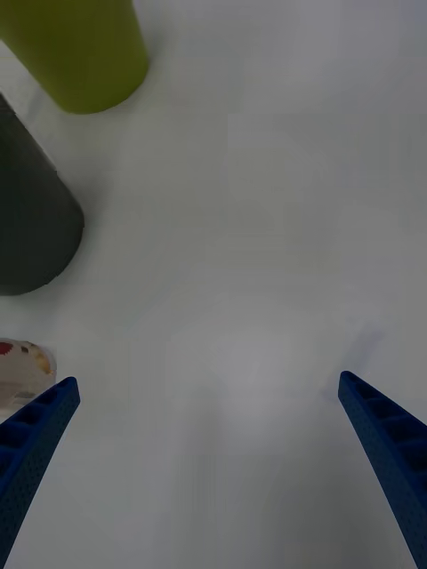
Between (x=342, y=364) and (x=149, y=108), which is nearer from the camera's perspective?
(x=342, y=364)

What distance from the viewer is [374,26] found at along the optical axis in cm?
45.8

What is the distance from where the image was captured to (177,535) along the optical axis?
29.4 cm

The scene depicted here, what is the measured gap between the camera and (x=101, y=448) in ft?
1.078

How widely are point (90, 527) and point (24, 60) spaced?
51.9cm

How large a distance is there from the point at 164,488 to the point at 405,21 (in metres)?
0.618

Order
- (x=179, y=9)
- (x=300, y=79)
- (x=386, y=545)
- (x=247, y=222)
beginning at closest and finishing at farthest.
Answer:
(x=386, y=545), (x=247, y=222), (x=300, y=79), (x=179, y=9)

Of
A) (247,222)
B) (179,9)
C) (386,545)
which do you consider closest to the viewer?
(386,545)

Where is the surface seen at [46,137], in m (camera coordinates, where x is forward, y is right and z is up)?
(0.491, -0.234, 0.211)

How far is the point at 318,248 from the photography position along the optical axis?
1.192 ft

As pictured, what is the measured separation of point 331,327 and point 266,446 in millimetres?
124

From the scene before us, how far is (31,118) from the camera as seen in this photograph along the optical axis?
1.672 ft

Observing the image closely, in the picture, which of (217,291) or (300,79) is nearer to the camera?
(217,291)

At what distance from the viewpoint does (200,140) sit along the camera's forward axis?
0.440 m

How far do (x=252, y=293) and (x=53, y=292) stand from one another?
226 mm

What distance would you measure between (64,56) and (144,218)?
0.702ft

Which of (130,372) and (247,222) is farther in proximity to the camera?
(247,222)

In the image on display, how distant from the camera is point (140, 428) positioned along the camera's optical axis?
329 mm

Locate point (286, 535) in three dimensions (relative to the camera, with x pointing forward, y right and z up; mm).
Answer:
(281, 60, -203)

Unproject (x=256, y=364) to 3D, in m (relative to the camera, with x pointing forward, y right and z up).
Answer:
(0.332, 0.042, -0.074)

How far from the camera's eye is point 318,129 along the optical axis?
416mm

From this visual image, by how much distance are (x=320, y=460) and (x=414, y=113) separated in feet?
1.290

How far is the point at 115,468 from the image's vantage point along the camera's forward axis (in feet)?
1.051
